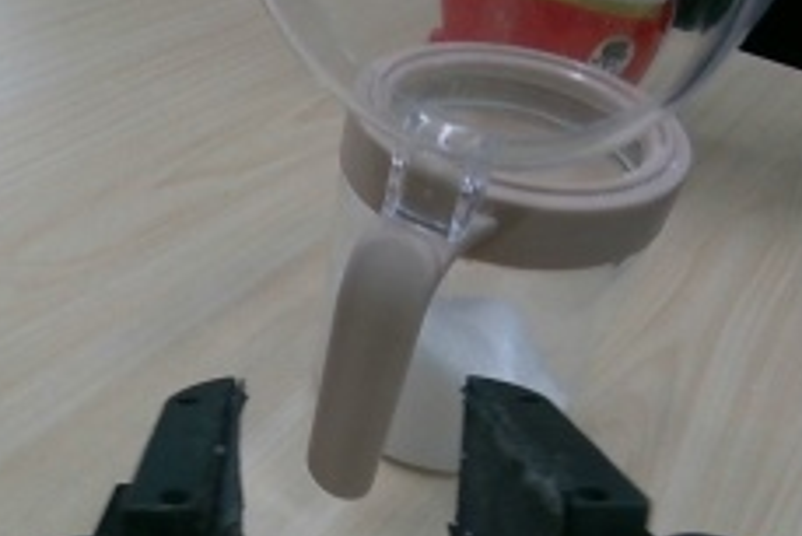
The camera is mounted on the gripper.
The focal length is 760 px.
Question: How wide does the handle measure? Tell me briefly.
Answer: I'd put it at 0.6 inches.

